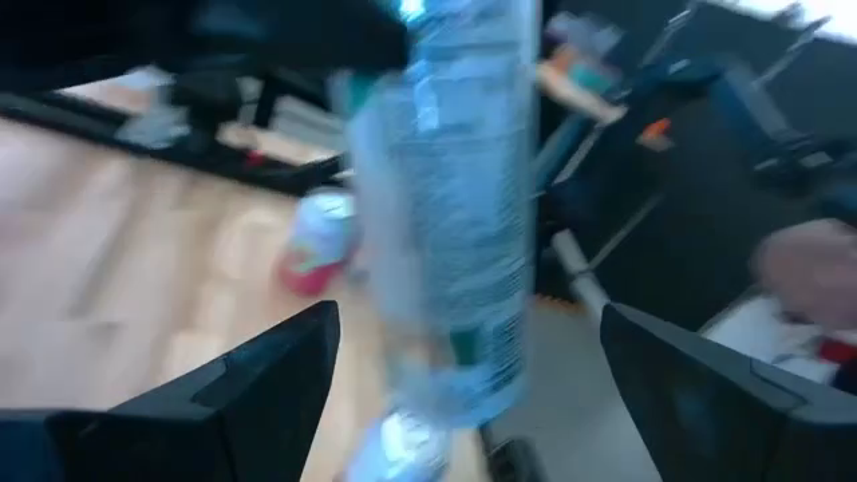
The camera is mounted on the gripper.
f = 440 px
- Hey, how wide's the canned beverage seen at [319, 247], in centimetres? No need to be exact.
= 7
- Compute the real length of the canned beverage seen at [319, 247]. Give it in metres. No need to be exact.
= 0.13
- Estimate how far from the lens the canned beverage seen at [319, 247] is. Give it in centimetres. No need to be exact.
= 48
